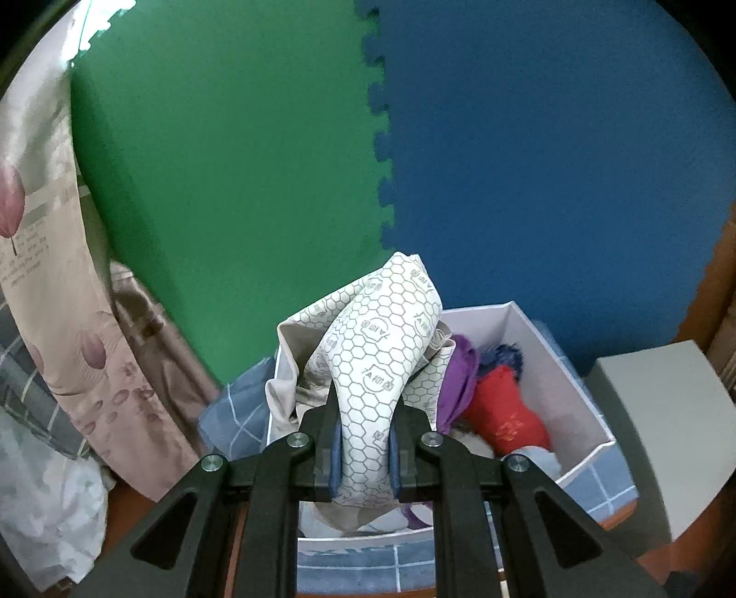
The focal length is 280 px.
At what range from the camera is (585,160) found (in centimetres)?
30.5

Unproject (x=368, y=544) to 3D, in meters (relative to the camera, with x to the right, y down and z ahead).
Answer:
(0.002, 0.159, 0.147)

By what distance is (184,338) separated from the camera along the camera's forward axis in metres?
0.568

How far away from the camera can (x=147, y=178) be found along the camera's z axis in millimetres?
374

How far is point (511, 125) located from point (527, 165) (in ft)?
0.221

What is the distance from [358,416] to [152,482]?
71.9 cm

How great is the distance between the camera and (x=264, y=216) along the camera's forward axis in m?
0.429

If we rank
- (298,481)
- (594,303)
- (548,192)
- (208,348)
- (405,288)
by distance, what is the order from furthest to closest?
(208,348) > (594,303) > (548,192) > (405,288) > (298,481)

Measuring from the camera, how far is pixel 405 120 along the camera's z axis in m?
0.319

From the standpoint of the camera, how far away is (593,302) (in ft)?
1.523

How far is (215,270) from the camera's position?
493 mm

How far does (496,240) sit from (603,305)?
332mm

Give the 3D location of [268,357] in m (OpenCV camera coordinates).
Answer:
(-0.204, 0.091, 0.564)

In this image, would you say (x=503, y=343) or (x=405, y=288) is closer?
(x=405, y=288)

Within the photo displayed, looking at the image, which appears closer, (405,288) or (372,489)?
(372,489)

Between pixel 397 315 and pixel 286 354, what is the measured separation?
6.8 centimetres

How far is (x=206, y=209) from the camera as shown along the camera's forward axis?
42.0 centimetres

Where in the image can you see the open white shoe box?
(554, 391)
